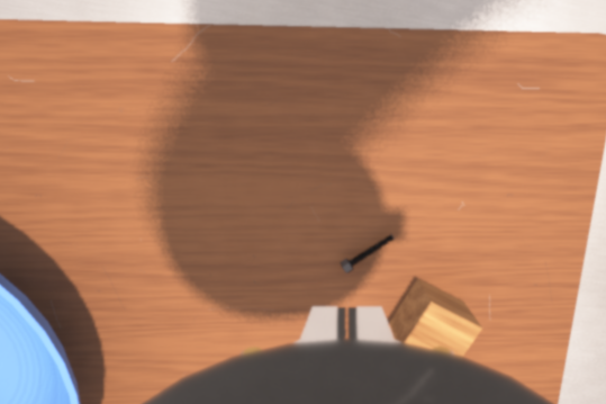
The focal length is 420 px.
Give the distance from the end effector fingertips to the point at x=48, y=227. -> 15.8 cm
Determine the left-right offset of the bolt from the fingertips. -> right 0.8 cm
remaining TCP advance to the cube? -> 5.3 cm
